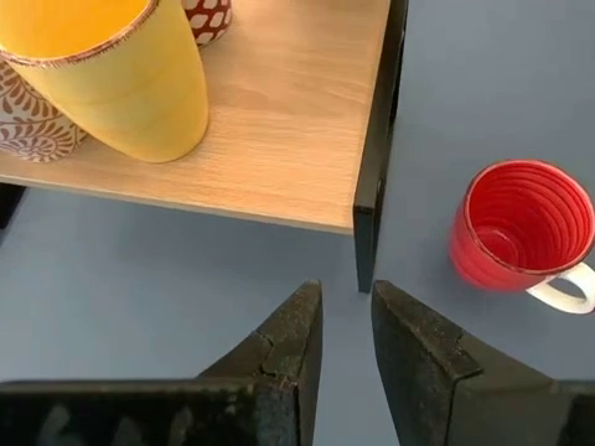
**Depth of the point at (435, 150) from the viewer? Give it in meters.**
0.414 meters

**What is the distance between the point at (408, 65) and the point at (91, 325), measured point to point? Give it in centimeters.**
43.6 centimeters

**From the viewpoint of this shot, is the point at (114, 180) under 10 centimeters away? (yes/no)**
no

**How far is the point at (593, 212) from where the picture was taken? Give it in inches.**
10.3 inches

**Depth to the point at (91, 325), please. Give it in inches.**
15.3 inches

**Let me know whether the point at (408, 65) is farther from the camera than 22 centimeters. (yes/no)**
yes

